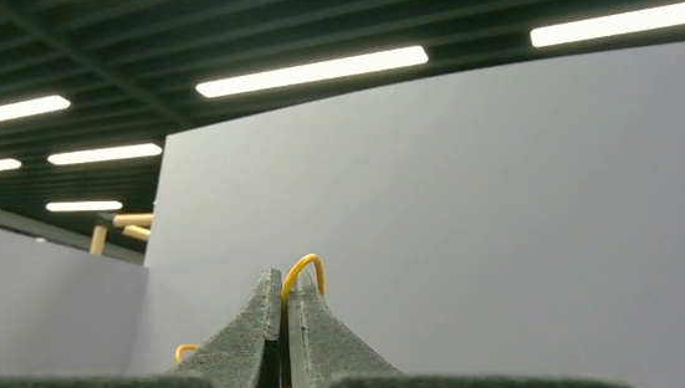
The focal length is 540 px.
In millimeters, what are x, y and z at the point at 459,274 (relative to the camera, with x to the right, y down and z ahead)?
(145, 101, 692)

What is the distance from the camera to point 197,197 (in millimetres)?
990

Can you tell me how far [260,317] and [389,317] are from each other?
63.6 centimetres

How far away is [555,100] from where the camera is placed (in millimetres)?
707

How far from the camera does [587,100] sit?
0.687 meters

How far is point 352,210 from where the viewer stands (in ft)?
2.635

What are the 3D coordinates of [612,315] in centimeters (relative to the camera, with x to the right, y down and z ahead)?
(28.7, 13.0, 59.9)

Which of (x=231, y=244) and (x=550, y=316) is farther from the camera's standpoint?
(x=231, y=244)

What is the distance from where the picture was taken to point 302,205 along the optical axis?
854 millimetres

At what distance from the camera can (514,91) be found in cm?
73.7

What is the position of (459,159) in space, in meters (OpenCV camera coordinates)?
(0.154, -0.045, 0.744)

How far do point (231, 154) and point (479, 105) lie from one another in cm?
44.5

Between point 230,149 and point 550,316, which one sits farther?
point 230,149

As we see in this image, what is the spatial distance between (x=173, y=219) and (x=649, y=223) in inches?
30.00

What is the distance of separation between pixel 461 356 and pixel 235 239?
42.6cm

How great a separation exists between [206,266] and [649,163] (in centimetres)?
66.3

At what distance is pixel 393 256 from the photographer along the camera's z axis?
745 millimetres

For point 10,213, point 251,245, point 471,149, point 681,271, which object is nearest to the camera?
point 681,271

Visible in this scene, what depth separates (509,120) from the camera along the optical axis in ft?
2.389

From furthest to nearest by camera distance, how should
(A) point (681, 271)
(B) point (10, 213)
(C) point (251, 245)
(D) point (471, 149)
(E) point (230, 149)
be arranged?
(B) point (10, 213)
(E) point (230, 149)
(C) point (251, 245)
(D) point (471, 149)
(A) point (681, 271)

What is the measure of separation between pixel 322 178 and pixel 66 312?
0.492m

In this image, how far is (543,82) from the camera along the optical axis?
2.366 feet

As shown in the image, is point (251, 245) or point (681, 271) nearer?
point (681, 271)
